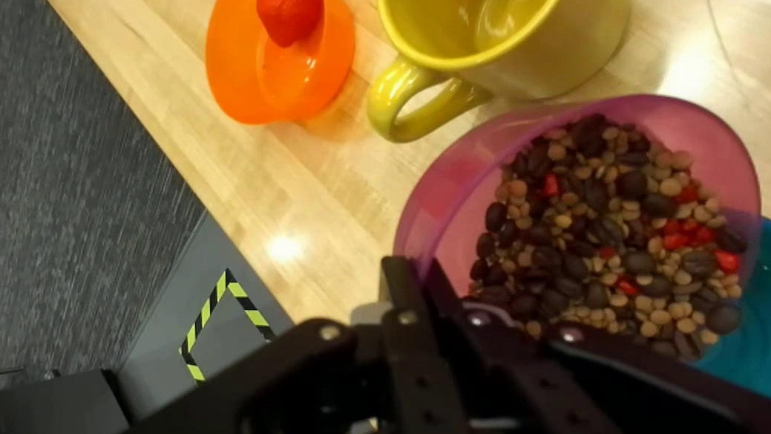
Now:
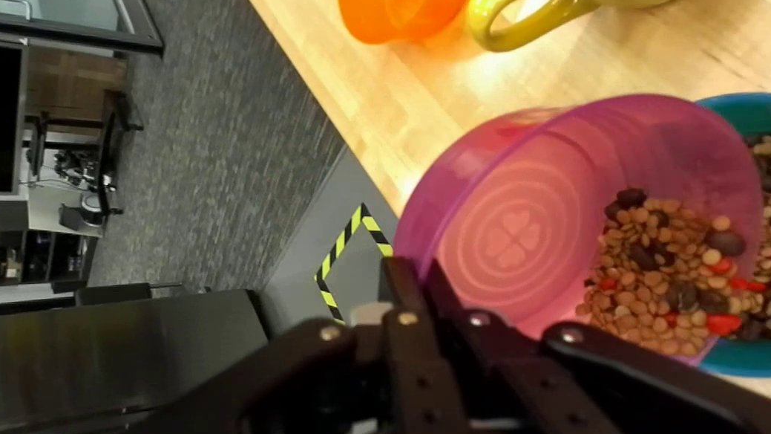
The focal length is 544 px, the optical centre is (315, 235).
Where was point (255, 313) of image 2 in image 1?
[113, 396]
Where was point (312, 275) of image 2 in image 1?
[177, 348]
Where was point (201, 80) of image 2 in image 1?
[42, 142]
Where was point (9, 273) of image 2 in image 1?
out of view
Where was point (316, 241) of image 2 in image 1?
[179, 311]
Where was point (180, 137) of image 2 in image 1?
[18, 203]
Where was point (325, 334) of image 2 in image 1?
on the gripper
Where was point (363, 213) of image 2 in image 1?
[229, 279]
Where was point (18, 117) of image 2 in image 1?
out of view
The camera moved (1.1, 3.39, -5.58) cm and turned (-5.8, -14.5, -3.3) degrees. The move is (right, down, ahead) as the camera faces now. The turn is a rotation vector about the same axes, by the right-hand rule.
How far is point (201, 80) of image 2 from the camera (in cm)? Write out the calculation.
Same point in image 1: (42, 142)
Lens distortion: small
Corrected for the turn = (42, 142) rotated by (5.8, 14.5, 3.3) degrees = (201, 84)
Disparity in y = 84 − 80 = 4 px, too small to triangulate
Depth ≈ 331.9 cm
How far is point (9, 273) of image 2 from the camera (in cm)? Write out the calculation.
Same point in image 1: out of view, so can't triangulate
Depth ≈ 485.0 cm
